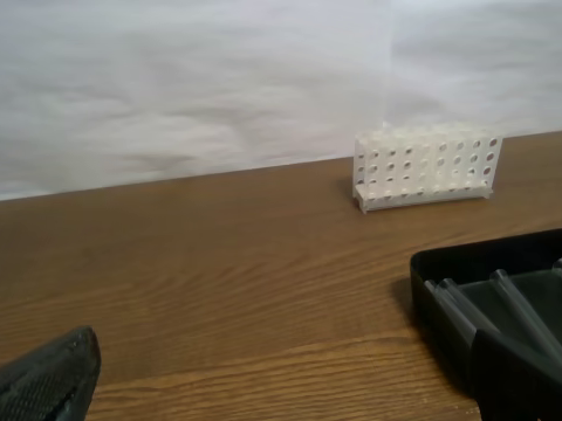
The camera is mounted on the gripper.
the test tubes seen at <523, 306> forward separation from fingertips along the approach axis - 19.5 centimetres
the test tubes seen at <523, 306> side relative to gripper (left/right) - right
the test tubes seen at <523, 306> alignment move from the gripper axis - right 20.8 centimetres and down 14.8 centimetres
